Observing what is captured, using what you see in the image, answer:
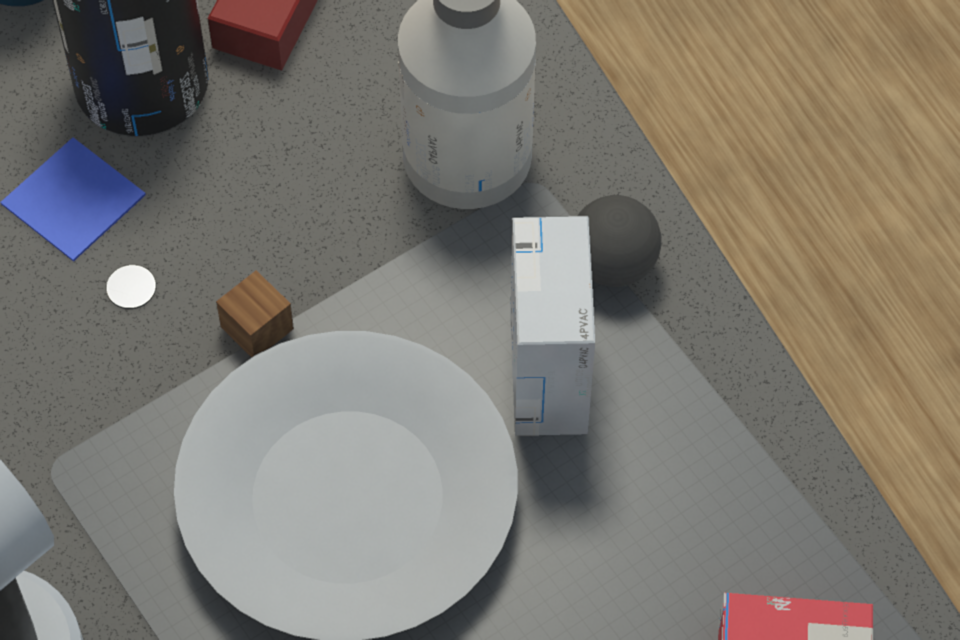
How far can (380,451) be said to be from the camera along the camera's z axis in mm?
1170

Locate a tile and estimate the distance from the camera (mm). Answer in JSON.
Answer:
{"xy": [73, 199], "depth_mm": 1239}

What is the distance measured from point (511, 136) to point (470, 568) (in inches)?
8.11

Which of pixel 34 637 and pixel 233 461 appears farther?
pixel 233 461

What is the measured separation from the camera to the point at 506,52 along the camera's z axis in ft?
3.781

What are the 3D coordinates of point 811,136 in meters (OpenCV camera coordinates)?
(0.289, -0.160, 2.260)

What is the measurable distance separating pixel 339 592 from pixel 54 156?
0.272m

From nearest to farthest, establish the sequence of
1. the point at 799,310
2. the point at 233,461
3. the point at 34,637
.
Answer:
the point at 34,637 < the point at 233,461 < the point at 799,310

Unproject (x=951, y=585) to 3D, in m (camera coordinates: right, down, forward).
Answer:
(0.374, 0.211, 2.053)

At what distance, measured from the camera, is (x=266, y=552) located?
114.5 centimetres

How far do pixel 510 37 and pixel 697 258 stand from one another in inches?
5.94

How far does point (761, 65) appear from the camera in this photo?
2297mm

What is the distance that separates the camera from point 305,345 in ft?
3.871

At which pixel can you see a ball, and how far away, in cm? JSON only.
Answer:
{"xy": [621, 240], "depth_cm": 118.3}

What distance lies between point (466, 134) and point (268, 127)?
0.415ft

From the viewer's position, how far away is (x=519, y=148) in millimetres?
1213

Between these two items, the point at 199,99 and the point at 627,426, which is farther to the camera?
the point at 199,99

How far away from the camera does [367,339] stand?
46.51 inches

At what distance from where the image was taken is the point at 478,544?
3.724 ft
